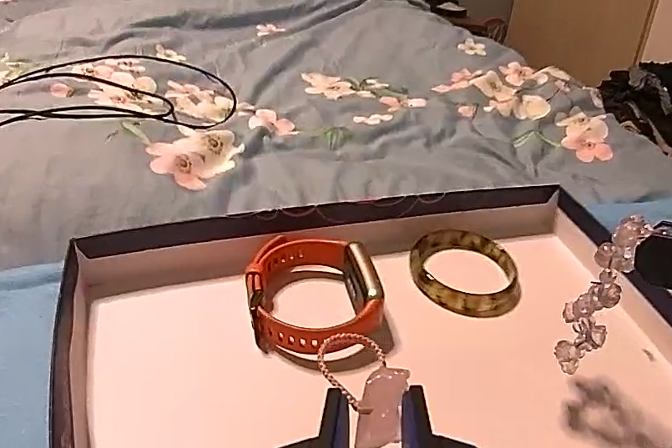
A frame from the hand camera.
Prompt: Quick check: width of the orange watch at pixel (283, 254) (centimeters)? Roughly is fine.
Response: I'd put it at 6 cm.

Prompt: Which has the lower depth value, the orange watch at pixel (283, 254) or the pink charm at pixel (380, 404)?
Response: The closer one is the pink charm.

